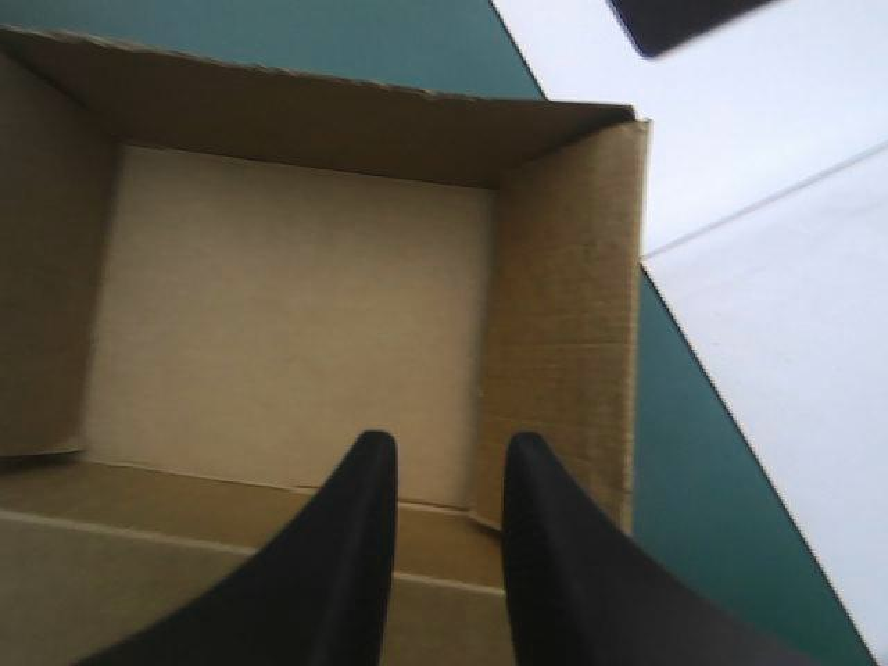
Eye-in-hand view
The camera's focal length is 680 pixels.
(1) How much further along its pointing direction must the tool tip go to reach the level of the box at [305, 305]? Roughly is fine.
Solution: Looks like 22 cm.
